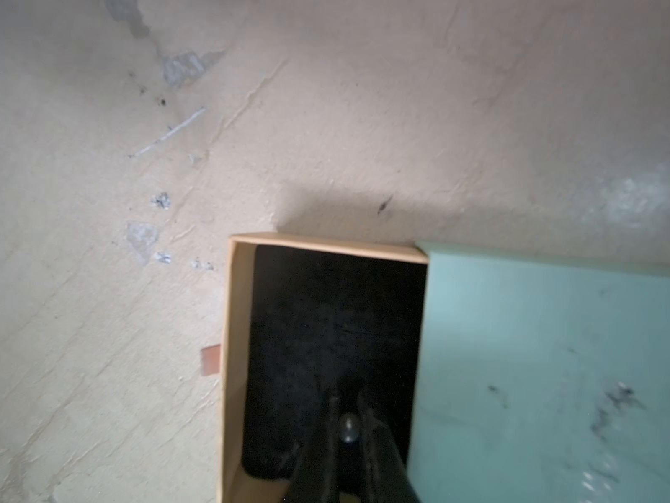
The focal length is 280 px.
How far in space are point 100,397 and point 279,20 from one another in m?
0.180

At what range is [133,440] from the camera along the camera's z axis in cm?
14.2

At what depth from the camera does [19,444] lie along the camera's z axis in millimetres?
155

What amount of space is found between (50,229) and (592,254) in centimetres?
23.3

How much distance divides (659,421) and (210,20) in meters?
0.201

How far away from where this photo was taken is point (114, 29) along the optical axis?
124mm

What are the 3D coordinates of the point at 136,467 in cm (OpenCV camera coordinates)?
(-9.7, 9.9, 14.3)

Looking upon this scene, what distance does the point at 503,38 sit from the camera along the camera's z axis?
0.321ft

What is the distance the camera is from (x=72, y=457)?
0.149 m

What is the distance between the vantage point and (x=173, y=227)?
128mm

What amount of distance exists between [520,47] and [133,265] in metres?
0.178

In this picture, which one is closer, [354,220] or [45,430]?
[354,220]

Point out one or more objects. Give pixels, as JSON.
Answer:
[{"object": "mint-green box", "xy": [560, 348]}]

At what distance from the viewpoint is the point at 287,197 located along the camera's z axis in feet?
0.385

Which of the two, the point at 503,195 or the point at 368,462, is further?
the point at 503,195

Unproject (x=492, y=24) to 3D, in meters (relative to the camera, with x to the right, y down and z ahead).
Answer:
(0.057, -0.076, 0.098)

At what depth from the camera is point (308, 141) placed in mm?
113
